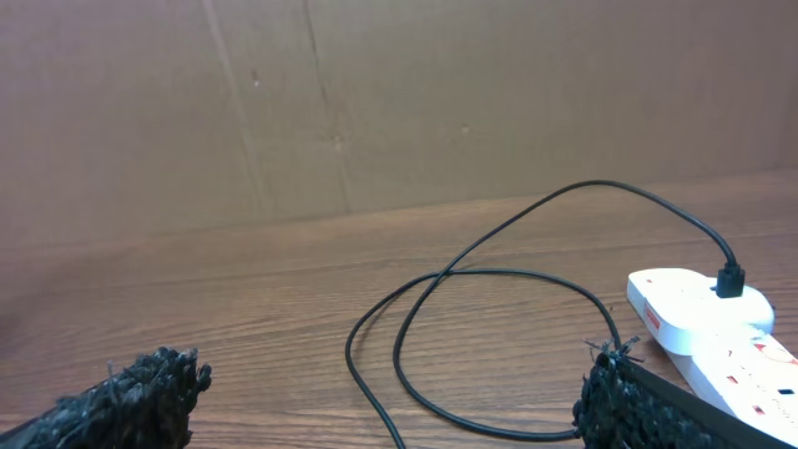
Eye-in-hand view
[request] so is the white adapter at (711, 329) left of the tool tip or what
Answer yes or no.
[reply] no
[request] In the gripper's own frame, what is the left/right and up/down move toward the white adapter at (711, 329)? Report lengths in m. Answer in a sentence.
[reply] In the end effector's frame, pointing the fingers straight at the white adapter at (711, 329) calls for a shift of 0.205 m right and 0.101 m down.
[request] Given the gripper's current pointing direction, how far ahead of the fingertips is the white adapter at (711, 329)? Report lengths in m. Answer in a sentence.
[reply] In the pointing direction, the distance still to close between the jaws and the white adapter at (711, 329) is 0.138 m.
